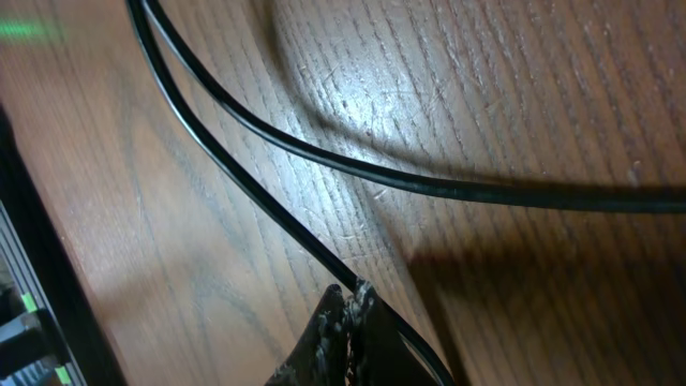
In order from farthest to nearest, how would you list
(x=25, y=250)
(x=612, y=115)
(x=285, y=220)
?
(x=25, y=250)
(x=285, y=220)
(x=612, y=115)

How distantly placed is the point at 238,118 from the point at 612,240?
10.7 cm

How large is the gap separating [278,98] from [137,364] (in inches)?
9.08

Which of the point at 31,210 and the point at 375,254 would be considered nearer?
the point at 375,254

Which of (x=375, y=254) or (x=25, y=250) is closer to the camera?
(x=375, y=254)

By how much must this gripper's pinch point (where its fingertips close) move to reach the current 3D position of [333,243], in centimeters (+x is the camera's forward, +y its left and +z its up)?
(2.7, 0.2, 1.7)

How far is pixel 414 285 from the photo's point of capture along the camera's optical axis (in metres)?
0.109

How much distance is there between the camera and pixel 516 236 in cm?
8.9

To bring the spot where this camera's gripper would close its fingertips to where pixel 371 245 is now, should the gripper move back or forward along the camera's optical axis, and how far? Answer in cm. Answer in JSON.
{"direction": "forward", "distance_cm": 1.9}

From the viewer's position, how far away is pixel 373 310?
3.07 inches

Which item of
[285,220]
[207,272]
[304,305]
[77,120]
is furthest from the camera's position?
[77,120]

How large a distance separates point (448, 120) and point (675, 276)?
0.196 ft

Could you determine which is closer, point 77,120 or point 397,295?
point 397,295

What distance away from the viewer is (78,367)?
0.256 metres

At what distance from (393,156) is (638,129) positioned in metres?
0.055

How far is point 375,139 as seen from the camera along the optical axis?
0.103 m

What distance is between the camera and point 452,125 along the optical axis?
9.1cm

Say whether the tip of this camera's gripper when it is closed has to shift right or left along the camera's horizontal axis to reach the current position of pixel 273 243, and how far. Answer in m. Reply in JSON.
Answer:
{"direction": "left", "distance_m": 0.026}

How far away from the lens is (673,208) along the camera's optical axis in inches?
2.78

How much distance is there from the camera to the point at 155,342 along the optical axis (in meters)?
0.217

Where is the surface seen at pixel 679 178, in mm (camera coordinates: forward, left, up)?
(70, -69, 3)

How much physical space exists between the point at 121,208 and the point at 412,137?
0.176 m

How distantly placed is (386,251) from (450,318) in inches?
1.09

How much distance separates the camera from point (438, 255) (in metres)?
0.102

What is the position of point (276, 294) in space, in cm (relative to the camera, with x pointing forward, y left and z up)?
(14.5, 2.7, -4.3)

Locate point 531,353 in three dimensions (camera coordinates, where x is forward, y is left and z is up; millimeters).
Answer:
(95, -53, -45)

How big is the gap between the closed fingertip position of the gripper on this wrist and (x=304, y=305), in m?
0.046
